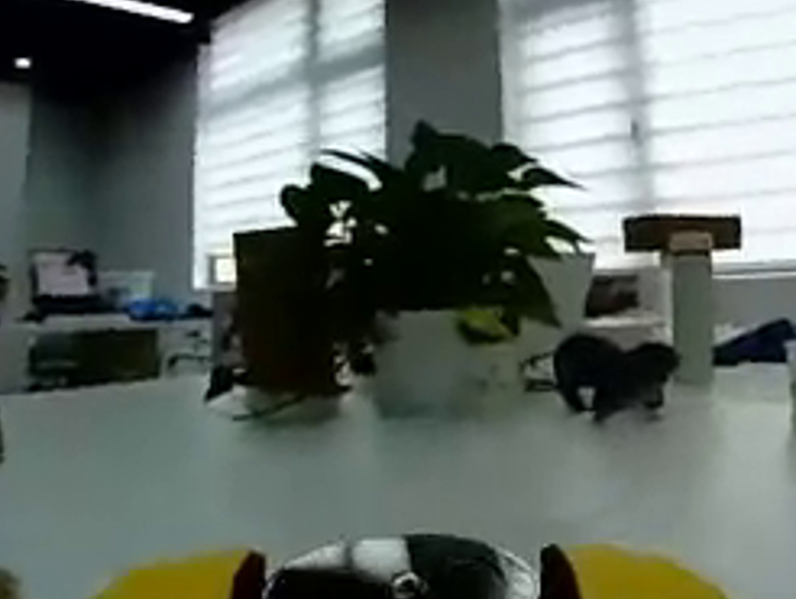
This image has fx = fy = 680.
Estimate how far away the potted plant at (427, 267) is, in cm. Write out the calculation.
Physical span ≈ 30.9 cm
Opposite edges: (328, 305), (554, 219)
Span in pixels = sqrt((554 - 328)^2 + (305 - 219)^2) = 242 px
Distance = focal length * physical span / span in pixels = 680 * 30.9 / 242 = 86.8 cm
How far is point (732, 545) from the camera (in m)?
0.346
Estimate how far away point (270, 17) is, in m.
3.836
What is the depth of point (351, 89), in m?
3.349
